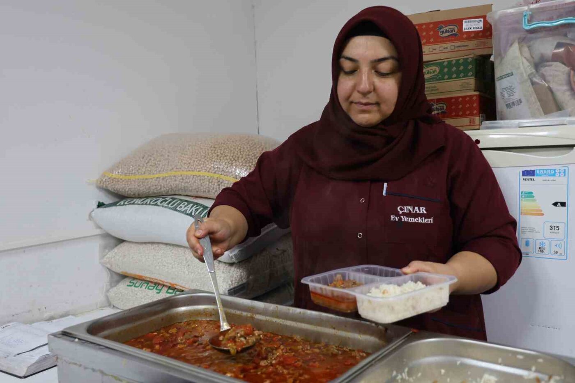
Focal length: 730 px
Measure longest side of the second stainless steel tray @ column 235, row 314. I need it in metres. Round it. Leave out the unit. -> 0.6
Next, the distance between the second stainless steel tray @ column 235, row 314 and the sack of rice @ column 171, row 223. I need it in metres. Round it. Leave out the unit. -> 0.5
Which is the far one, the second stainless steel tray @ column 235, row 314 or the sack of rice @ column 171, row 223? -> sack of rice
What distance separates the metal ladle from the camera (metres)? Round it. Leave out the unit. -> 1.3
